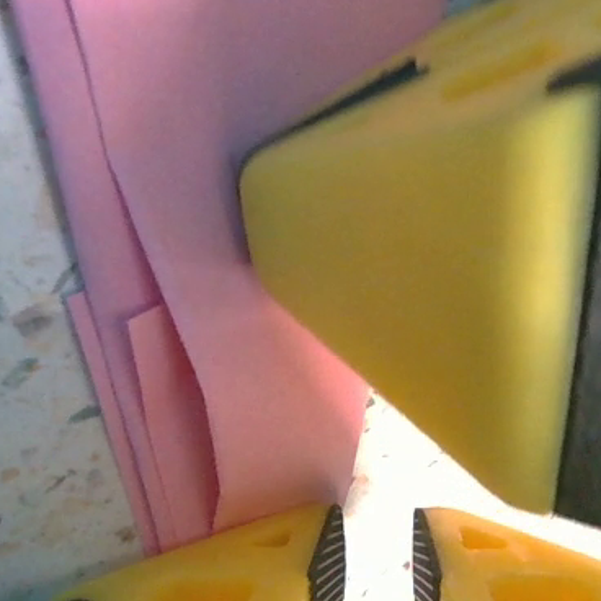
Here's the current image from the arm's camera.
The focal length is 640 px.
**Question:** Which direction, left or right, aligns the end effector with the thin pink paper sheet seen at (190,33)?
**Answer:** Should be left.

